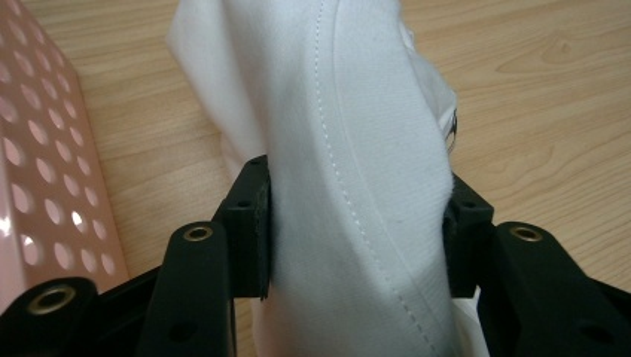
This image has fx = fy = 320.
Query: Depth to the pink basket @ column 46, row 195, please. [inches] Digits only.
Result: 4.0
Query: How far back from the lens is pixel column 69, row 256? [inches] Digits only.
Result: 4.0
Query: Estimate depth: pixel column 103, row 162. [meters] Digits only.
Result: 0.163
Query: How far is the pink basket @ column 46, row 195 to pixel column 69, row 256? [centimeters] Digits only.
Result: 2.1
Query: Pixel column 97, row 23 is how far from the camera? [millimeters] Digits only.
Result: 188
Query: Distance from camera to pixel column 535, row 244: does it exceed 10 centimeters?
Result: No
